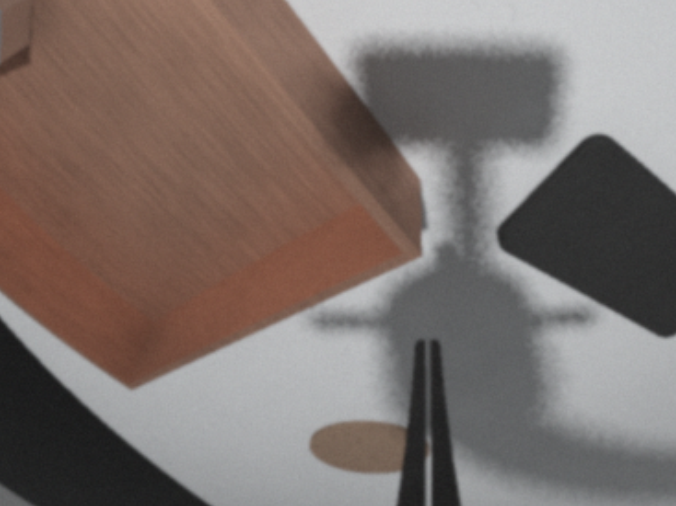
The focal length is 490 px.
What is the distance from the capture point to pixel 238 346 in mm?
297

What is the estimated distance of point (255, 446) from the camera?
1.308 ft

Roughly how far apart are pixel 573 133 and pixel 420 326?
13.7 centimetres

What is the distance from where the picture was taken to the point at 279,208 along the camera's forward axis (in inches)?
8.53

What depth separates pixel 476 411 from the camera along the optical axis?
0.326 metres

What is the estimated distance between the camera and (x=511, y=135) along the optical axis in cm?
18.1

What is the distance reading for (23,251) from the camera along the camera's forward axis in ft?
0.750

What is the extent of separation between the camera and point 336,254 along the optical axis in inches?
7.63

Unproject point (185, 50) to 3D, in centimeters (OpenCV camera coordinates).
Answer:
(-6.1, -7.6, 17.0)

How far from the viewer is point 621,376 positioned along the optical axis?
0.286 meters

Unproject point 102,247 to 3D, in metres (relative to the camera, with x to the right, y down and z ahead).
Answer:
(-0.130, -0.003, 0.247)
